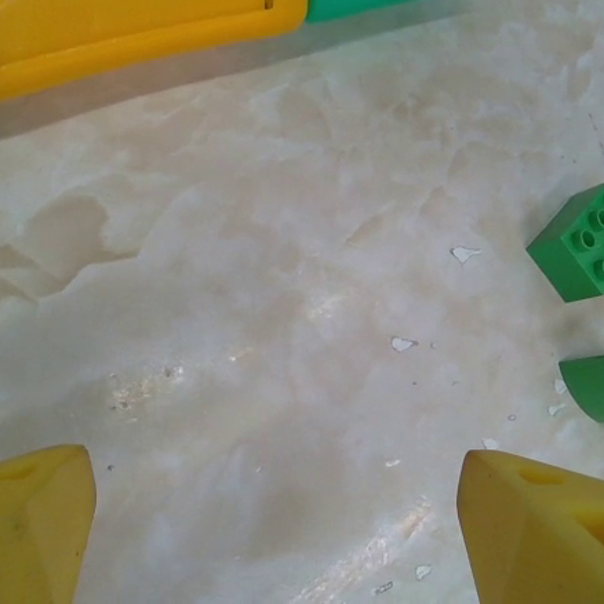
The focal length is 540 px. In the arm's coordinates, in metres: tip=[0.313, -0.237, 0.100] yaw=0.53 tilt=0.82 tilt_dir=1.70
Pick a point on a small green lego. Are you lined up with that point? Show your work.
Small green lego: pixel (595, 235)
Where the gripper would land if lowered vertically: (169, 457)
Error right in the image: about 0.171 m
Error up in the image: about 0.090 m
Image right, in the arm's axes = (cos(yaw), sin(yaw)) = (cos(0.53), sin(0.53)) = (0.863, 0.506)
Image up, in the arm's axes = (-sin(yaw), cos(yaw)) = (-0.506, 0.863)
Move = error right * image right + error up * image up = 0.171 * (0.863, 0.506) + 0.090 * (-0.506, 0.863) = (0.102, 0.164) m
Goal = tip + move = (0.313, -0.237) + (0.102, 0.164) = (0.415, -0.073) m
Distance to move = sqrt(0.102^2 + 0.164^2) = 0.193 m
Lined up (within 0.02 m)? 0.193 >= 0.02, so no
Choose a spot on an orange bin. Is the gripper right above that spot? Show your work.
Orange bin: pixel (7, 18)
Where the gripper would land if lowered vertically: (169, 457)
Error right in the image: about -0.059 m
Error up in the image: about 0.109 m
Image right, in the arm's axes = (cos(yaw), sin(yaw)) = (cos(0.53), sin(0.53)) = (0.863, 0.506)
Image up, in the arm's axes = (-sin(yaw), cos(yaw)) = (-0.506, 0.863)
Move = error right * image right + error up * image up = -0.059 * (0.863, 0.506) + 0.109 * (-0.506, 0.863) = (-0.106, 0.064) m
Goal = tip + move = (0.313, -0.237) + (-0.106, 0.064) = (0.207, -0.173) m
Distance to move = sqrt((-0.106)^2 + 0.064^2) = 0.124 m
Lined up (within 0.02 m)? 0.124 >= 0.02, so no
